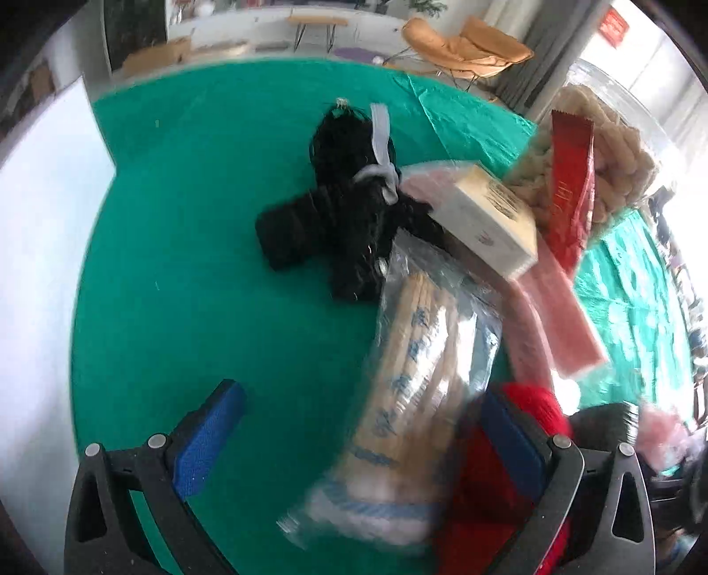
Could you estimate how far the spot at <252, 242> is from the camera?
Options: 0.45 m | 0.15 m | 0.21 m | 0.31 m
Answer: 0.15 m
If I'm looking through this camera, how far away is the cream box at <491, 217>?
Options: 0.25 m | 0.12 m | 0.17 m
Answer: 0.12 m
What's the camera depth reading for the white ribbon at <380, 136>?
Options: 0.28 m | 0.13 m
Answer: 0.13 m
What is the Euclidean distance between the cream box at <491, 217> and the white ribbon at <380, 136>?
Options: 0.11 m | 0.05 m | 0.03 m | 0.08 m
Answer: 0.08 m
